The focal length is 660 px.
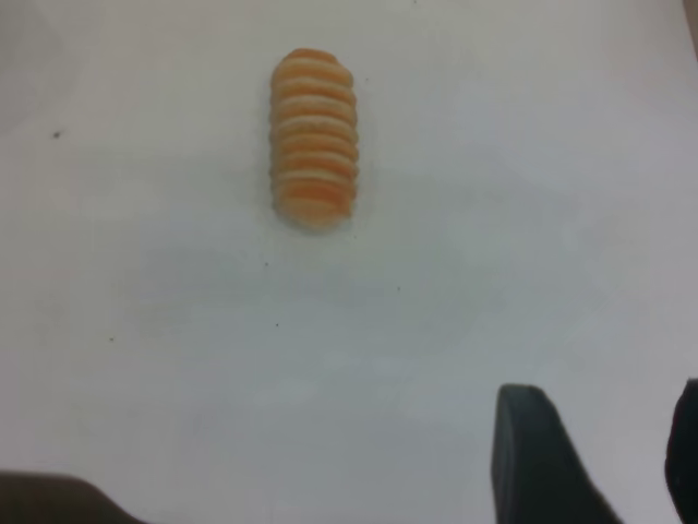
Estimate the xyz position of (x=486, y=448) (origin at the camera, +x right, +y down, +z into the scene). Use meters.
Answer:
(0.089, 0.112, 0.414)

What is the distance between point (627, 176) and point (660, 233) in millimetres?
51

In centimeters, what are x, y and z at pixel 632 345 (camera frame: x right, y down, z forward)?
(19.4, 5.3, 45.0)

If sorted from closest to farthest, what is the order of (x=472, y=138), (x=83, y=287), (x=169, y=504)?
(x=169, y=504) < (x=83, y=287) < (x=472, y=138)

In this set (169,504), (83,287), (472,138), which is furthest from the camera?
(472,138)

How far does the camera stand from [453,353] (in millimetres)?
439

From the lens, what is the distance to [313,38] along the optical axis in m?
0.555

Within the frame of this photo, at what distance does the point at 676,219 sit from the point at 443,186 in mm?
174

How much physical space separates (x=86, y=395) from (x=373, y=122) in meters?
0.286

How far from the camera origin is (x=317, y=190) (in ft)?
1.454

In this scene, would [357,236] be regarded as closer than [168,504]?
No

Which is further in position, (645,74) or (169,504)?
(645,74)

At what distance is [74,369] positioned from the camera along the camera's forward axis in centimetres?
41.9

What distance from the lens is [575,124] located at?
0.530 metres

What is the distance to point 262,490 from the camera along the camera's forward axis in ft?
1.292

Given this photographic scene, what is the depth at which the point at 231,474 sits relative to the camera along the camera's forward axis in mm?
397

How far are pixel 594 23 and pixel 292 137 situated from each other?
0.304 meters

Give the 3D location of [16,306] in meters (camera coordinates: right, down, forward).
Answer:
(-0.212, 0.025, 0.436)

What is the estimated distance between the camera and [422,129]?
521mm

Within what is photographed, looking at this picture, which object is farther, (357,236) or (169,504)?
(357,236)

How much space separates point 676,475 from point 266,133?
0.426 m

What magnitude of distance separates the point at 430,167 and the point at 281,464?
0.243 m

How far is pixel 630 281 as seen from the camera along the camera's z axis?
1.549 ft
